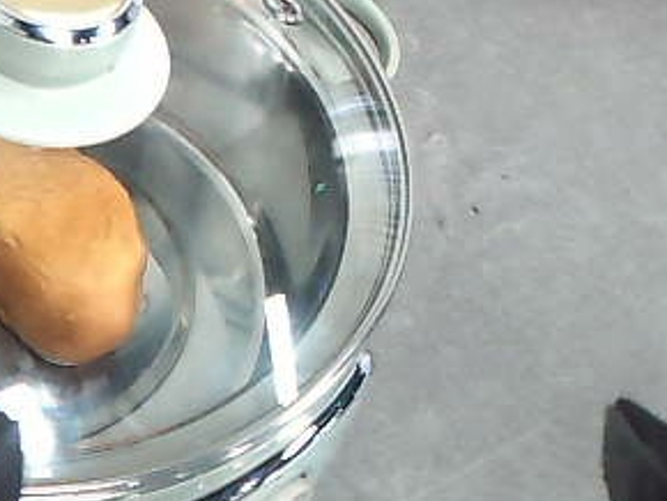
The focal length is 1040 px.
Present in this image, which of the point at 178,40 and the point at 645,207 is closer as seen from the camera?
the point at 178,40

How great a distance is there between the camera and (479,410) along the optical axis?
48.1 cm

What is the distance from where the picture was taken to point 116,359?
39.1 centimetres

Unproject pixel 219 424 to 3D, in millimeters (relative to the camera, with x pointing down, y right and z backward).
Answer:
(47, -31, -287)

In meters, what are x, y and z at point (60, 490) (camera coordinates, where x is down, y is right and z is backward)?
(0.057, -0.065, -0.253)

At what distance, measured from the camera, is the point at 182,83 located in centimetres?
41.6

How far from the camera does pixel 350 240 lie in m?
0.34

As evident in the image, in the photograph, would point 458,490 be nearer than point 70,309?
No

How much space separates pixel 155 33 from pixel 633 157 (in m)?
0.39

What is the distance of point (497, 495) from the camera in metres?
0.46

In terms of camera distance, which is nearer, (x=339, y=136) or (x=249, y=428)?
(x=249, y=428)

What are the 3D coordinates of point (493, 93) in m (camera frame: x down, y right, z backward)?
(-0.092, 0.094, -0.606)

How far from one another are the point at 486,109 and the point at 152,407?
0.963ft

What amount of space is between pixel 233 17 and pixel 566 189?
26.4cm

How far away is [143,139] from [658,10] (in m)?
0.42

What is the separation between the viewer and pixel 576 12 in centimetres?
67.7

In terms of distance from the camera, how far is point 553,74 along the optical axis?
633 mm

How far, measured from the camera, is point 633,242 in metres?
0.57

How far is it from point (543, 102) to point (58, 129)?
1.306ft

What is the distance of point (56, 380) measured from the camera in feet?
1.25

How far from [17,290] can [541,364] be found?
10.42 inches

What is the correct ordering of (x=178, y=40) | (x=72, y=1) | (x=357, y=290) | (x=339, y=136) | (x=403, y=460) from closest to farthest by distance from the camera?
(x=72, y=1)
(x=357, y=290)
(x=339, y=136)
(x=178, y=40)
(x=403, y=460)

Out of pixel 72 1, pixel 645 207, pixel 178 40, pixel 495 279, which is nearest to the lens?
pixel 72 1
